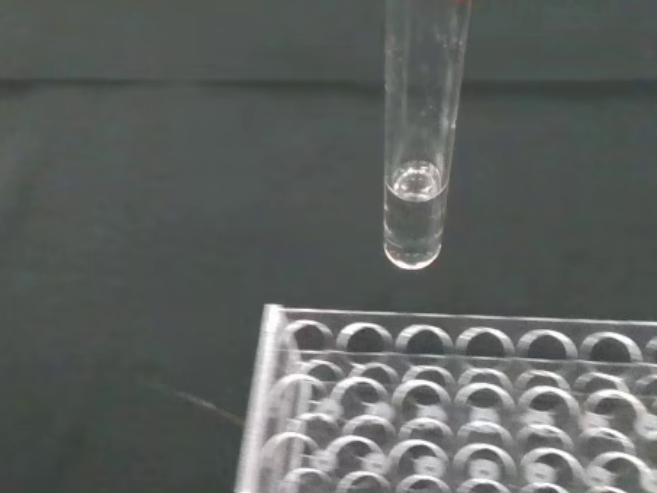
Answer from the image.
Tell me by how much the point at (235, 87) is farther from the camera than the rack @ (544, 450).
~156mm.
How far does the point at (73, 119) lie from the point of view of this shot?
~549mm.
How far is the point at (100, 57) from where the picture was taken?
~577mm.
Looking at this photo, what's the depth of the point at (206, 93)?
~549mm.
